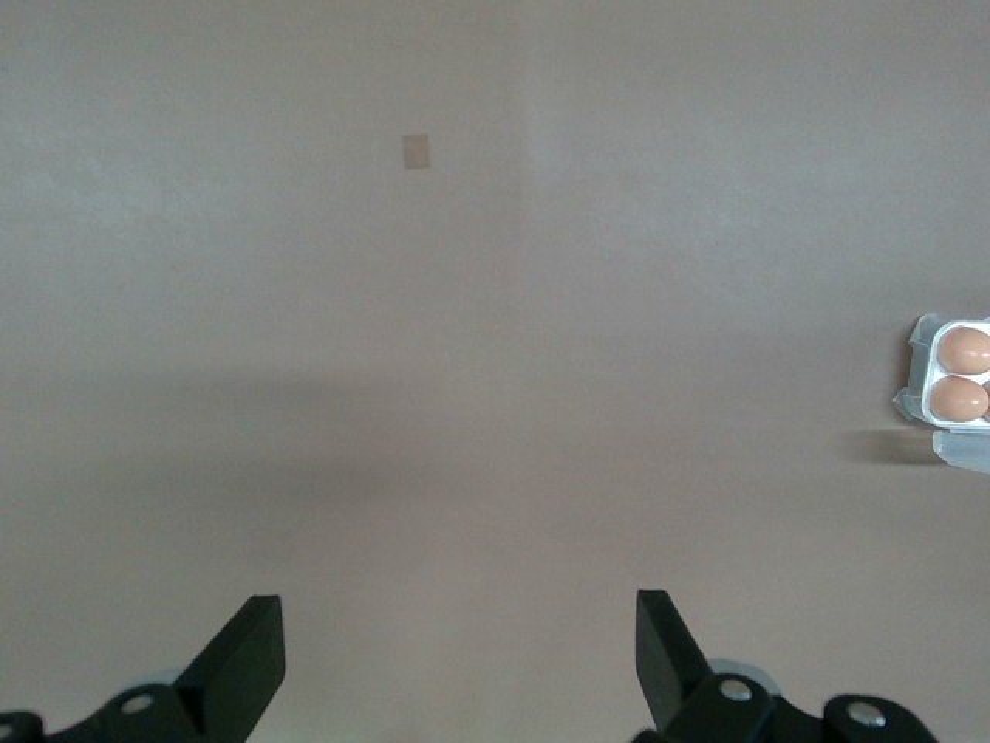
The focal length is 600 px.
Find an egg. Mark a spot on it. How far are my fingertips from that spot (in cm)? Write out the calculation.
Where the fingertips would meet: at (462, 605), depth ~ 16.4 cm
Egg: at (964, 347), depth ~ 52.4 cm
Ahead = object depth - fingertip depth = 52.4 - 16.4 = 36.0 cm
Right of the fingertips ~ 42.0 cm
Down from the fingertips ~ -8.9 cm
Straight-line distance = sqrt(ahead**2 + right**2 + down**2) = sqrt(36.0**2 + 42.0**2 + (-8.9)**2) = 56.0 cm
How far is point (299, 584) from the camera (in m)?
0.61
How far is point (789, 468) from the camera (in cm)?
59.3
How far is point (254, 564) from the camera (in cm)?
60.7
